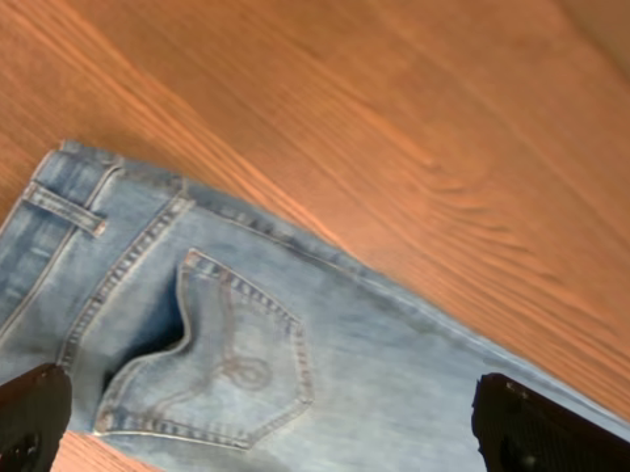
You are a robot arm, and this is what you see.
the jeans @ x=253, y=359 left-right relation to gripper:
Left.
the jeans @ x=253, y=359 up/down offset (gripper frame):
Down: 16 centimetres.
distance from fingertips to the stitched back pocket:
25 centimetres.
